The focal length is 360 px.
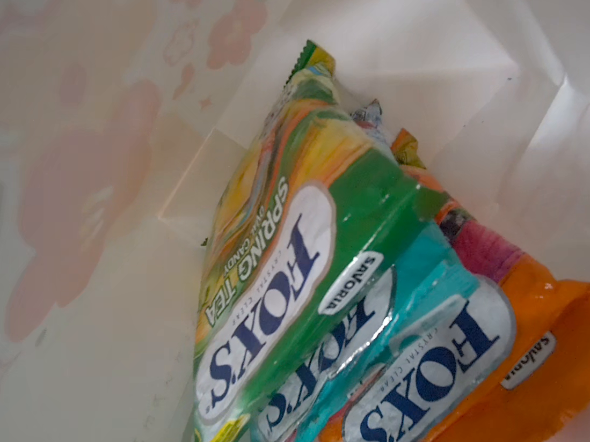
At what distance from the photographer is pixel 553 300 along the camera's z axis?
10.4 cm

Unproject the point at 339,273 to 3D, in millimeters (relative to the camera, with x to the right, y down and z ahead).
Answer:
(14, 16, 114)

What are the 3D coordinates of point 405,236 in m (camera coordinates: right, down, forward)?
(0.036, 0.005, 0.112)

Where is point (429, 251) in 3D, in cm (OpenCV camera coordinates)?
(4.3, 1.0, 11.1)

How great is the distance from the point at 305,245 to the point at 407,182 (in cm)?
4.0

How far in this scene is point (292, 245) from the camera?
5.14 inches

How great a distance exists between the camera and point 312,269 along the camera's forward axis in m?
0.120

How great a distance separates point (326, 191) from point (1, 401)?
0.143m

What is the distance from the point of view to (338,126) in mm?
136

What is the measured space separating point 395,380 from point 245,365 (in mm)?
64

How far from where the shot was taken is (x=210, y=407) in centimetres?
14.6

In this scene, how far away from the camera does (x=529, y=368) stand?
10.6 centimetres

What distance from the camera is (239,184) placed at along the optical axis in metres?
0.197

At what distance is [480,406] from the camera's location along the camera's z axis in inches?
4.46

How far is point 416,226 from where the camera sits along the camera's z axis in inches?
4.36
